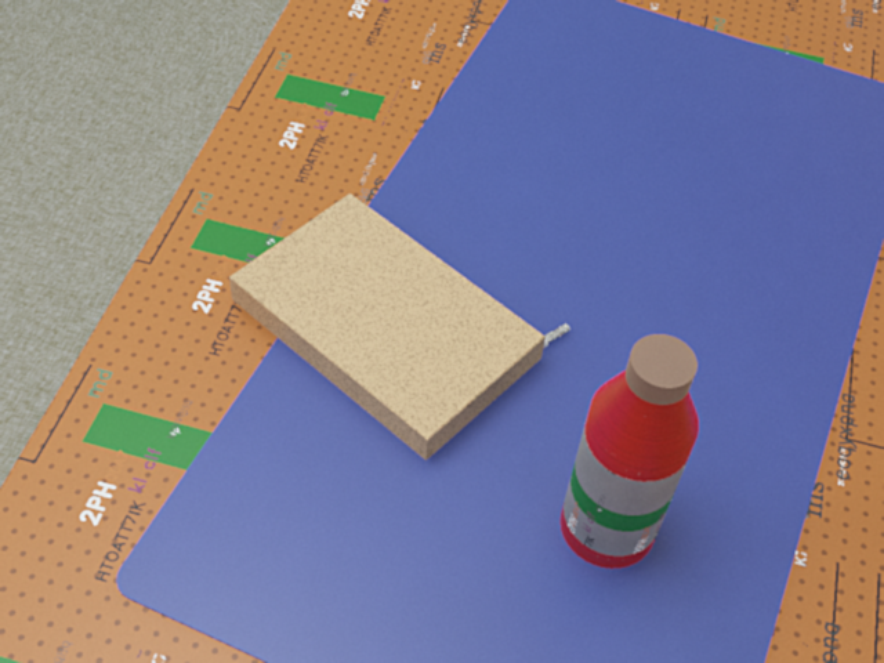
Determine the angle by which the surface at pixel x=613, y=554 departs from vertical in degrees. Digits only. 1
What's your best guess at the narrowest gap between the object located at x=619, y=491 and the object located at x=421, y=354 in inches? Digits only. 2.9
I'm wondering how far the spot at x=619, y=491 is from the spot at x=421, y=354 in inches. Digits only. 6.4
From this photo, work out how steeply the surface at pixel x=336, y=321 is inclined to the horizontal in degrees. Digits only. 0
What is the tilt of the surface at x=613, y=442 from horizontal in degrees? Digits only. 67
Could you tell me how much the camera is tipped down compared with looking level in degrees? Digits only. 52
